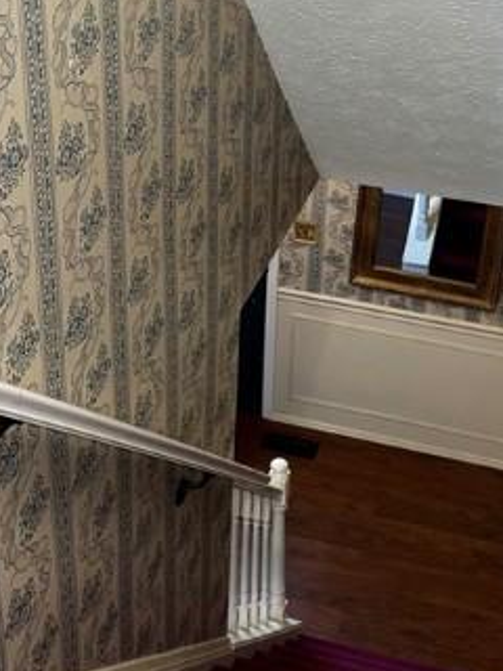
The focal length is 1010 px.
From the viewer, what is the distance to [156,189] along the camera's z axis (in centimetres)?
230

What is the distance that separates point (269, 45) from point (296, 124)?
54cm

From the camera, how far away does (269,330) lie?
604 cm

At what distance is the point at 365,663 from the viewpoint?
4269 mm

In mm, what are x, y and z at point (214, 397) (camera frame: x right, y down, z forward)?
(-111, 184, 3156)

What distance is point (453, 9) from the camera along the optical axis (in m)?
2.32

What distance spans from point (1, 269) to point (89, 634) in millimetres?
1098

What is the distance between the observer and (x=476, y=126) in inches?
116

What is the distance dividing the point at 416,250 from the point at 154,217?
3.50 metres

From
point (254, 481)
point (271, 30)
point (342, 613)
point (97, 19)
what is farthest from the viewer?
point (342, 613)

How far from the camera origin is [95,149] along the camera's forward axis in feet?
6.34

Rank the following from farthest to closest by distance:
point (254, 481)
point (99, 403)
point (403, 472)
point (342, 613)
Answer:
point (403, 472)
point (342, 613)
point (254, 481)
point (99, 403)

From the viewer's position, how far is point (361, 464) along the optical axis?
19.4 ft

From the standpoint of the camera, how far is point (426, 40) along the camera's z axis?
98.3 inches

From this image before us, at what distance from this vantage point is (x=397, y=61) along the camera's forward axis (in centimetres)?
267

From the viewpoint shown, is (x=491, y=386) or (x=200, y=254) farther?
(x=491, y=386)

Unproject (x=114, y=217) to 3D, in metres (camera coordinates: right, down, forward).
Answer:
(-0.29, -0.25, 2.10)

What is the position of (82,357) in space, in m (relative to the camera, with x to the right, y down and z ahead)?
(-0.35, 0.04, 2.12)

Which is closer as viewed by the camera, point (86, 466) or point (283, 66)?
point (86, 466)

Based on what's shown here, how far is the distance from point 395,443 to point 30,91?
471cm

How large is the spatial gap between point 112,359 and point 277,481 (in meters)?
1.63

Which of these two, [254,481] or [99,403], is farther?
[254,481]

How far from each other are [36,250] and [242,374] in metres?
4.53
